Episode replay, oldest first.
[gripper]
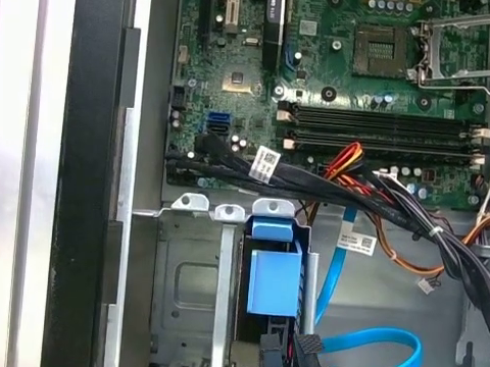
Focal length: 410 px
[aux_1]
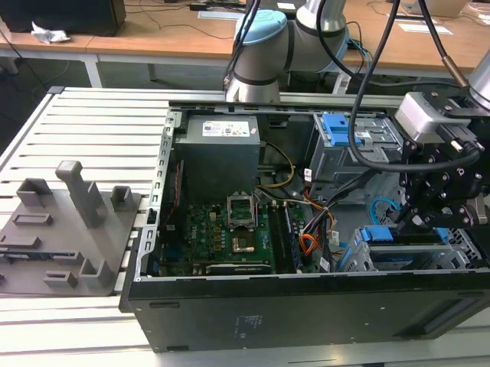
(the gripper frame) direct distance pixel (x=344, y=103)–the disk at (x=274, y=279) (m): 0.191
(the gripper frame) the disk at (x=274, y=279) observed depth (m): 0.166
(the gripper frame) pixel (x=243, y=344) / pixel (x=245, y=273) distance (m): 0.030
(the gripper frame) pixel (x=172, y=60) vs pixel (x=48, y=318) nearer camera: pixel (x=48, y=318)
